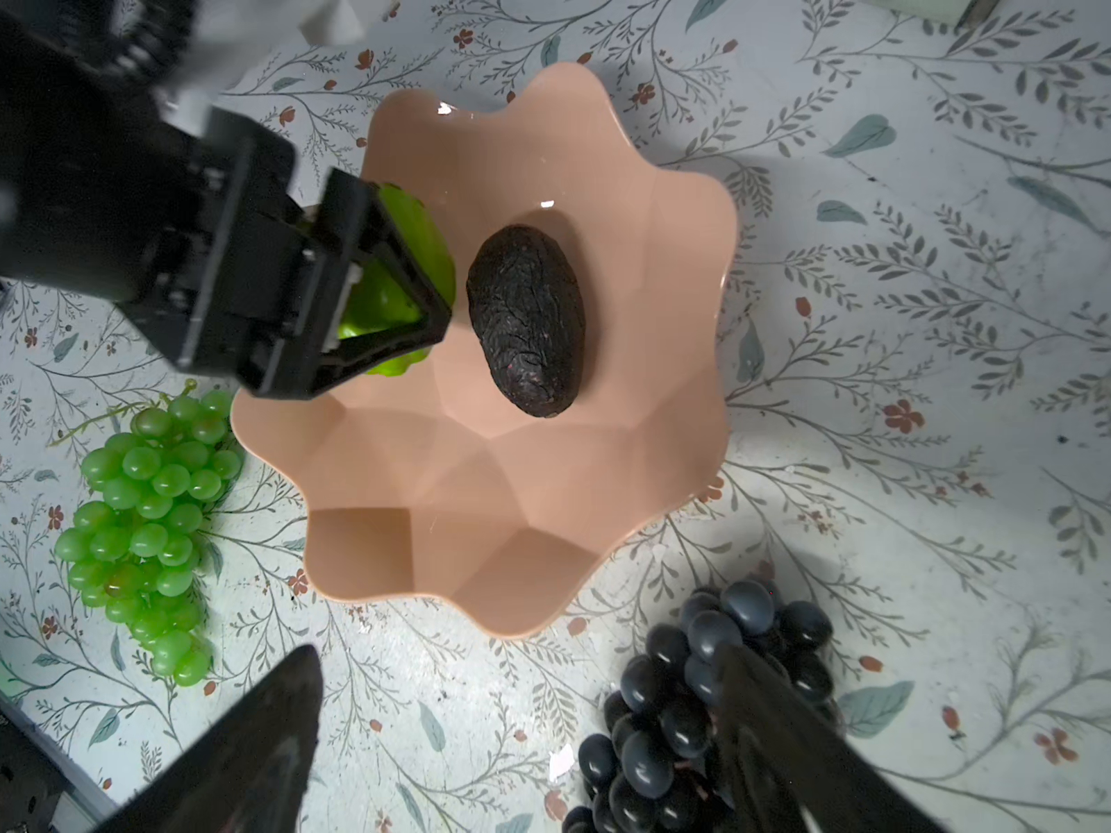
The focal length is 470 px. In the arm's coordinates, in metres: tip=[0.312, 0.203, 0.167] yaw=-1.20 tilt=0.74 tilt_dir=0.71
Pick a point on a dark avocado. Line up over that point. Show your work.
Dark avocado: at (525, 321)
Spot straight below the gripper: (614, 583)
Offset right in the image ≈ -0.028 m
Offset up in the image ≈ 0.112 m
Image right, in the arm's axes = (cos(yaw), sin(yaw)) = (cos(-1.20), sin(-1.20)) = (0.362, -0.932)
Image up, in the arm's axes = (-sin(yaw), cos(yaw)) = (0.932, 0.362)
Move = offset right × image right + offset up × image up = -0.028 × (0.362, -0.932) + 0.112 × (0.932, 0.362) = (0.094, 0.067) m
New position = tip + move = (0.312, 0.203) + (0.094, 0.067) = (0.406, 0.270) m
Distance to move = √(0.094² + 0.067²) = 0.115 m
Already lined up (within 0.02 m)? 0.115 ≥ 0.02, so no
